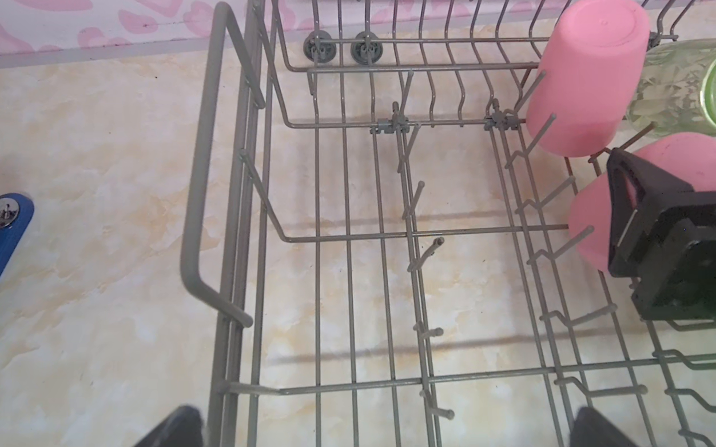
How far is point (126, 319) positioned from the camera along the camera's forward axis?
332 mm

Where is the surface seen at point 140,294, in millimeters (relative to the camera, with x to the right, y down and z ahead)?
(-183, 56, 340)

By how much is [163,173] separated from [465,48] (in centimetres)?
34.8

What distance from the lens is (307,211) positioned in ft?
1.207

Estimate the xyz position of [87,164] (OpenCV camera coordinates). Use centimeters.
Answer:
(-26.0, -5.4, 38.7)

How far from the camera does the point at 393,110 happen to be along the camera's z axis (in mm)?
403

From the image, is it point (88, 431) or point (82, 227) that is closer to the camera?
point (88, 431)

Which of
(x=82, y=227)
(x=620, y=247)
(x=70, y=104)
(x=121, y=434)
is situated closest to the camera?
(x=620, y=247)

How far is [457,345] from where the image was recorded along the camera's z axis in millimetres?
323

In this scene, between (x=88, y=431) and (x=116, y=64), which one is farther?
(x=116, y=64)

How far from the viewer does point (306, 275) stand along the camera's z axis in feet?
1.130

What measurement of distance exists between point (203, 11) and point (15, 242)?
0.943ft

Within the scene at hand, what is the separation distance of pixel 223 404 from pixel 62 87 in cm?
41.2

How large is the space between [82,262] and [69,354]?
72mm

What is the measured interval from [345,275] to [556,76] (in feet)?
0.751

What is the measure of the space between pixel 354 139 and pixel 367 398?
0.228m

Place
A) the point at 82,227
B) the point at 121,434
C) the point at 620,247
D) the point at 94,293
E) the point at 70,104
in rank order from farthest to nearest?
the point at 70,104 > the point at 82,227 > the point at 94,293 > the point at 121,434 > the point at 620,247

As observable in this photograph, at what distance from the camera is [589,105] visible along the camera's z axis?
27.7 cm

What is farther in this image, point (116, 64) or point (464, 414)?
point (116, 64)

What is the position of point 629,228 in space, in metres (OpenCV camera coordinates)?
(0.148, 0.002, 0.199)

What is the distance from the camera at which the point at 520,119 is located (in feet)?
1.219

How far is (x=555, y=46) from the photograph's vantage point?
27.2cm

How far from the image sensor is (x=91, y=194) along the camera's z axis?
0.375 metres
